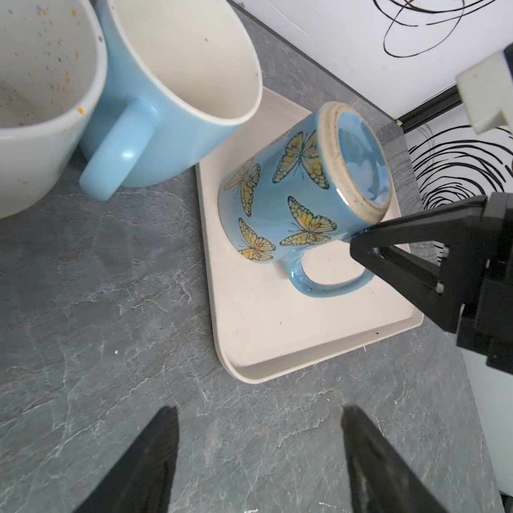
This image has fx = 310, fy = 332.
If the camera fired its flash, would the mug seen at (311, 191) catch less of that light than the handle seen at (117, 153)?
Yes.

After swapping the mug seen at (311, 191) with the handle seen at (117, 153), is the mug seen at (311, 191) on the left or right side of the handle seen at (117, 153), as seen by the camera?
Left.

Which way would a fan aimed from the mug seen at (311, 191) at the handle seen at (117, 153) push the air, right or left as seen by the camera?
Left.

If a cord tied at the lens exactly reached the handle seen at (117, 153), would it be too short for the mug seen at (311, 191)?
Yes.

